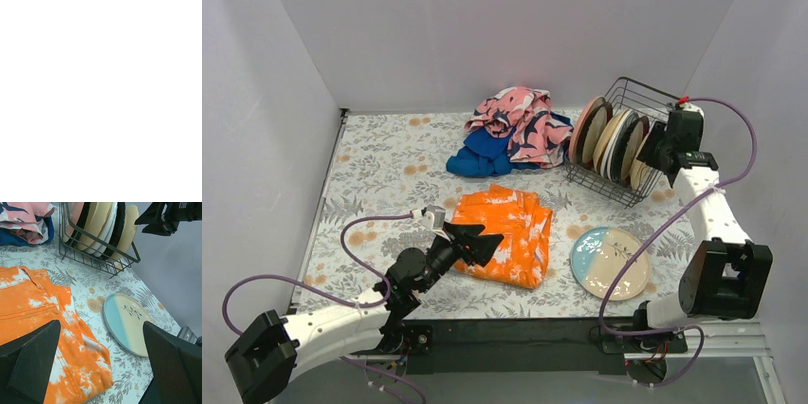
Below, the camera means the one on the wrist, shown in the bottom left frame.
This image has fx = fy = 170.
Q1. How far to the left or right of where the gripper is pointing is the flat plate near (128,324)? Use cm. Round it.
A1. That's 8 cm right.

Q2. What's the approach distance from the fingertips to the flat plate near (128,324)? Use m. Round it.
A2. The flat plate near (128,324): 0.18 m.

